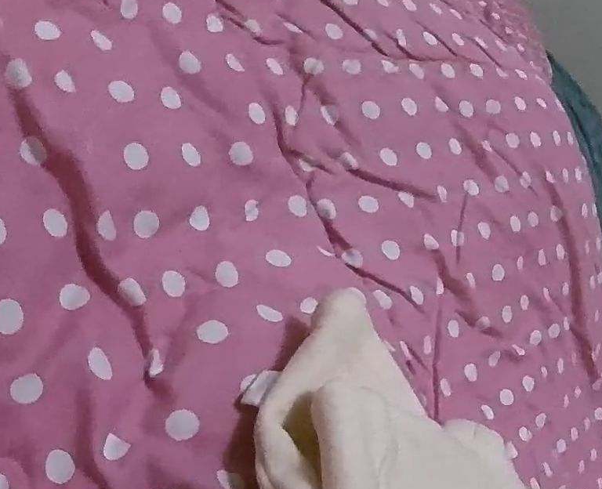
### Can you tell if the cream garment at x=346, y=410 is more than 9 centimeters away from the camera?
yes

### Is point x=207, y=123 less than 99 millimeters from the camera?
no

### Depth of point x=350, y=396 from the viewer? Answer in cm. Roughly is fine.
15

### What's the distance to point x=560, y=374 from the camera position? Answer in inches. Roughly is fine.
14

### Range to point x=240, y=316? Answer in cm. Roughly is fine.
20

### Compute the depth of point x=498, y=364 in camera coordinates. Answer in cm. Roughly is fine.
30

